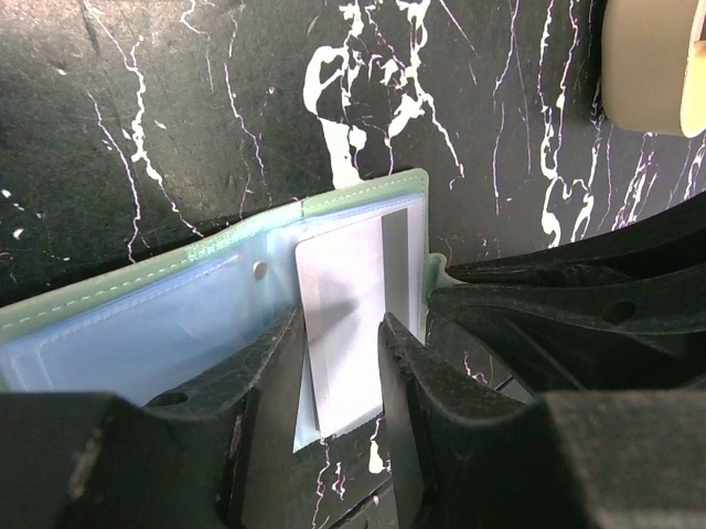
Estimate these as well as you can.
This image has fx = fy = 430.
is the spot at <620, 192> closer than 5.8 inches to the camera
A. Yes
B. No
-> B
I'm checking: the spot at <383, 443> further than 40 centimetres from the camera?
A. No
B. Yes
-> A
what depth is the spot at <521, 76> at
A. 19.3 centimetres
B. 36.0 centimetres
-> A
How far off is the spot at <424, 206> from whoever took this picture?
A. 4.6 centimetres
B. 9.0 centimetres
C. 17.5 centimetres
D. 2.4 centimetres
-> C
